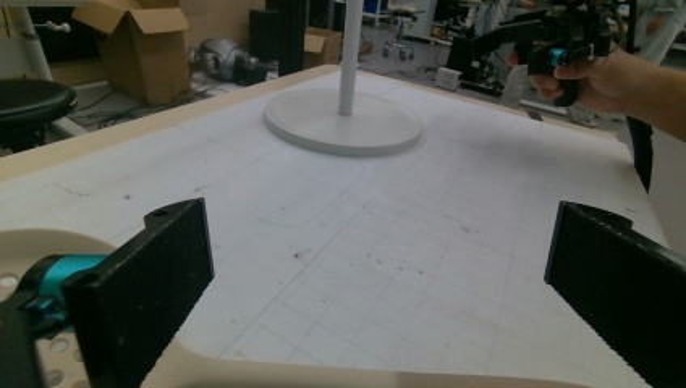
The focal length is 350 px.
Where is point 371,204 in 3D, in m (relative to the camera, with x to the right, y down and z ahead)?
(0.025, 0.009, 0.317)

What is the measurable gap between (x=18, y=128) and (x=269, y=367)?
111.0cm

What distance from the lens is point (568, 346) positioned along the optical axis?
0.693 ft

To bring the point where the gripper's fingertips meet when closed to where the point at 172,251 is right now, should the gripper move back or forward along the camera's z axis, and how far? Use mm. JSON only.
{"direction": "back", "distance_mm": 40}

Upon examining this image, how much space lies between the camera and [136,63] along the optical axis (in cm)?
189.2

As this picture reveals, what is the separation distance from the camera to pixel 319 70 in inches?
29.69

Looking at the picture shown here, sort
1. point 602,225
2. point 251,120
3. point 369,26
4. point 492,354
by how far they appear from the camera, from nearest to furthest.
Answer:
point 602,225
point 492,354
point 251,120
point 369,26

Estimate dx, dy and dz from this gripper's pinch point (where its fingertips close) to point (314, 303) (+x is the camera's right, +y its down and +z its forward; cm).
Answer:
(-2.7, 6.0, 10.5)

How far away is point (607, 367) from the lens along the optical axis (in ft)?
0.66

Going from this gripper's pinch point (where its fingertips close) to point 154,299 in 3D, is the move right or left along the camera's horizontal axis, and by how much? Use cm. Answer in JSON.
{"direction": "left", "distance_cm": 4.6}

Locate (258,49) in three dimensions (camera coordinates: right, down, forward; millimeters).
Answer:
(-729, -1240, 2996)

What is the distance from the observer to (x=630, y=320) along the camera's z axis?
6.7cm

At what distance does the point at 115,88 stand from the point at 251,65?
0.85 metres

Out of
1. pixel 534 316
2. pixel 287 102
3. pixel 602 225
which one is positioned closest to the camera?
pixel 602 225

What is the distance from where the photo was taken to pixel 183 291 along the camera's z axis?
0.08 m

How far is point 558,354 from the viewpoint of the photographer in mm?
206

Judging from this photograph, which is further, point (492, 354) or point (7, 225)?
point (7, 225)

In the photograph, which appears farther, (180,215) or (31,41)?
(31,41)

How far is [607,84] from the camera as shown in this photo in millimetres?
381

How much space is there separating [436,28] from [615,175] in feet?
13.36

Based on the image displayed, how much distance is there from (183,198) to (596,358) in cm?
31.2

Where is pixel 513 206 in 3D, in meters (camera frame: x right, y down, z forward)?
(0.167, 0.012, 0.343)

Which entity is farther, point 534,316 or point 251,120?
point 251,120

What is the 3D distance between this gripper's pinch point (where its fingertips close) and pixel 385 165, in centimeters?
27.6

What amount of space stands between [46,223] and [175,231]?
0.815ft

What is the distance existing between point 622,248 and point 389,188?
0.28m

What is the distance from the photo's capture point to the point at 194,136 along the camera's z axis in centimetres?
39.2
